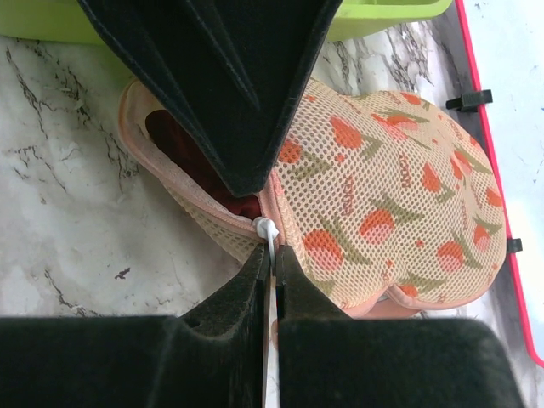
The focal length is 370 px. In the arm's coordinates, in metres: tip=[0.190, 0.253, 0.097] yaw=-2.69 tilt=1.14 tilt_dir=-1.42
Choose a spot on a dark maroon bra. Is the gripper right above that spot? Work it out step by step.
Dark maroon bra: at (183, 150)
Going straight down, the gripper lands at: (199, 259)
Error right in the picture ≈ -0.032 m
Error up in the picture ≈ 0.044 m
Picture right, in the arm's axes = (cos(yaw), sin(yaw)) = (cos(-2.69), sin(-2.69)) = (-0.900, -0.436)
Picture up, in the arm's axes = (-sin(yaw), cos(yaw)) = (0.436, -0.900)
Move = error right × picture right + error up × picture up = -0.032 × (-0.900, -0.436) + 0.044 × (0.436, -0.900) = (0.048, -0.026) m
Goal = tip + move = (0.190, 0.253) + (0.048, -0.026) = (0.238, 0.227) m
Length of the move = √(0.048² + (-0.026)²) = 0.055 m
Lined up (within 0.02 m)? 0.055 ≥ 0.02, so no
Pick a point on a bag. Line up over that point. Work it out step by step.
Bag: at (387, 195)
Going straight down, the gripper lands at: (199, 259)
Error right in the picture ≈ 0.084 m
Error up in the picture ≈ 0.035 m
Picture right, in the arm's axes = (cos(yaw), sin(yaw)) = (cos(-2.69), sin(-2.69)) = (-0.900, -0.436)
Picture up, in the arm's axes = (-sin(yaw), cos(yaw)) = (0.436, -0.900)
Move = error right × picture right + error up × picture up = 0.084 × (-0.900, -0.436) + 0.035 × (0.436, -0.900) = (-0.060, -0.068) m
Goal = tip + move = (0.190, 0.253) + (-0.060, -0.068) = (0.130, 0.185) m
Length of the move = √((-0.060)² + (-0.068)²) = 0.091 m
Lined up already (within 0.02 m)? 0.091 ≥ 0.02, so no
